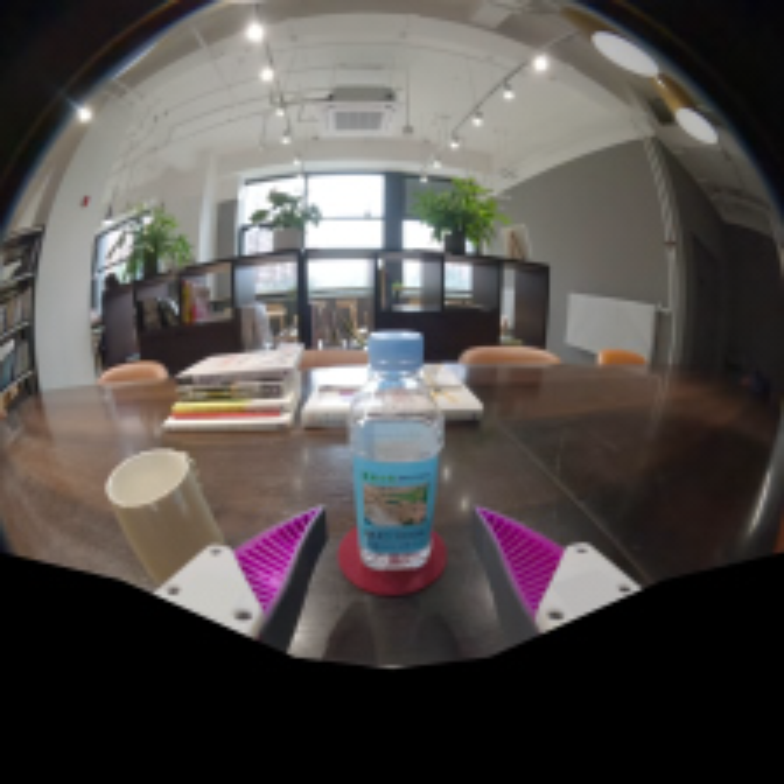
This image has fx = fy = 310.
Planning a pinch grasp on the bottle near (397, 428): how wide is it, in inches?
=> Maybe 2 in.
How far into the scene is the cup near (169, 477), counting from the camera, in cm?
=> Roughly 18 cm.
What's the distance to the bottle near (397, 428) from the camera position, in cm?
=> 17 cm from the camera.
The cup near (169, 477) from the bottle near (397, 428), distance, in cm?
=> Looks like 18 cm.
